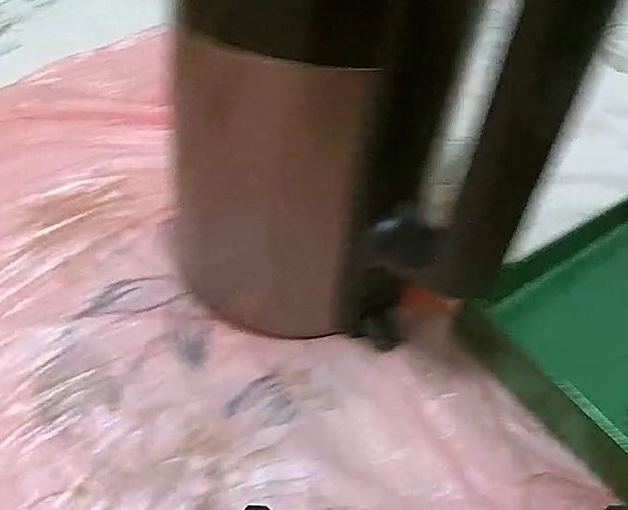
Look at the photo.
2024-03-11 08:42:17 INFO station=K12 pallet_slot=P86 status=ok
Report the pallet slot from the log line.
P86
I'm wondering how far the spot at pixel 358,105 is from the tray at pixel 619,303. In inches, please.
About 8.5 inches
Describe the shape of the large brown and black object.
It is roughly a cylinder, with a long bar alongside it.
Say how far the surface at 87,503 is from the surface at 462,381. In inches, please.
About 7.4 inches
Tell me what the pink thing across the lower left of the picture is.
It is a shiny pink cloth with a leafy pattern.
Find the depth of the tray at pixel 619,303. In inches, please.
About 11.8 inches
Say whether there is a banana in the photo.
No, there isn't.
what is distance of the spot at pixel 358,105 to the camera
In inches, please.
About 7.7 inches
